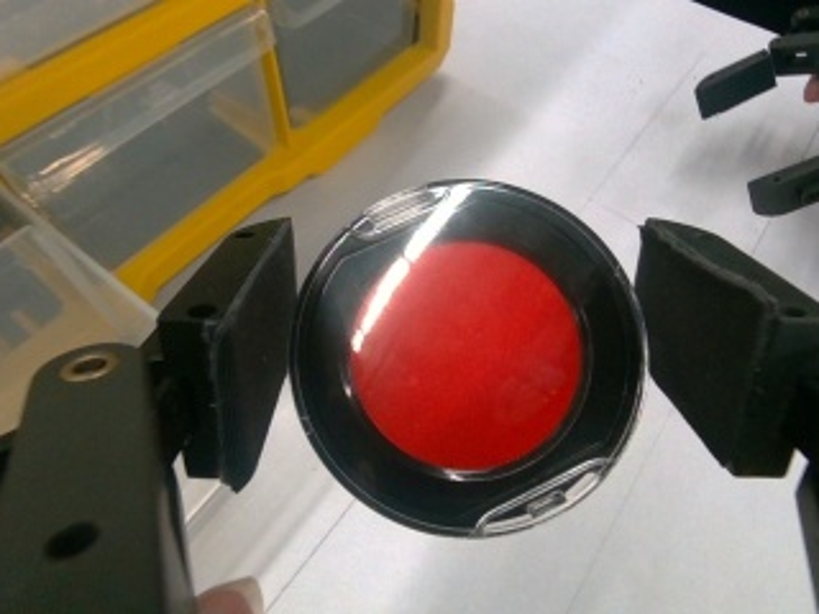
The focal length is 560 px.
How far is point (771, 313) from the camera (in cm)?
7.5
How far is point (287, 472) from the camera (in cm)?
23.4
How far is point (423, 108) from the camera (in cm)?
35.9
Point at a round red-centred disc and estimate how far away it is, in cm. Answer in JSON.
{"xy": [464, 336], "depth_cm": 8.9}
